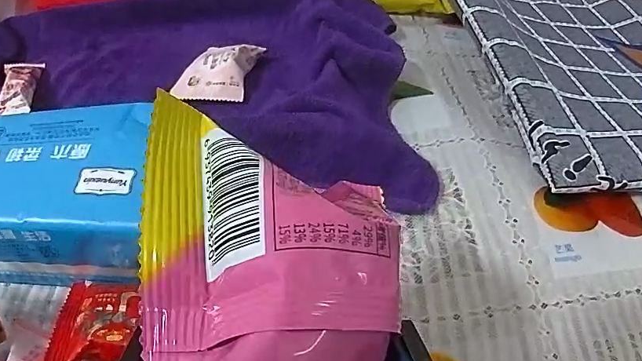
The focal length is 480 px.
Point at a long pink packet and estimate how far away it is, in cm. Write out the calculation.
Location: (268, 280)
Endpoints: (142, 327), (388, 340)
Size in the image = √((388 - 142)² + (340 - 327)²) = 246 px
Actual size ≈ 5.2 cm
Depth = focal length · actual size / size in the image = 480 · 5.2 / 246 = 10.1 cm
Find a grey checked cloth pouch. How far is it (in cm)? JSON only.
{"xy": [618, 103], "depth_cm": 28.2}
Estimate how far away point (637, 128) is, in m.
0.26
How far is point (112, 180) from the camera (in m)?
0.20
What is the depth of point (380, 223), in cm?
10.8
